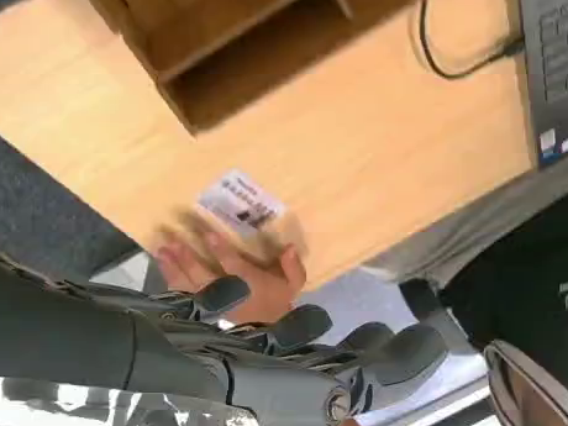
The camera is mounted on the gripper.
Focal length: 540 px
[request] How far does the surface at (153, 175) lie from the point of view of this shot?
[reply] 475 millimeters
[request] Tell me the distance between the surface at (121, 137) and the surface at (153, 175).
[reply] 51 millimeters
[request] Looking at this photo, is the surface at (40, 20) or the surface at (31, 256) farther from where the picture was taken?
[reply] the surface at (31, 256)
[request] For this photo, is the surface at (445, 287) or the surface at (425, 38) closer to the camera?
[reply] the surface at (425, 38)
[request] Camera-to-surface at (250, 63) range?
[reply] 287 millimeters
[request] From the surface at (425, 38), how far is the surface at (31, 256)?
[reply] 1296 millimeters
[request] Judging from the image, how far is the surface at (445, 287) from the surface at (40, 20)?
[reply] 748 millimeters
[request] In this picture, how far from the camera is the surface at (121, 137)?
[reply] 436 millimeters
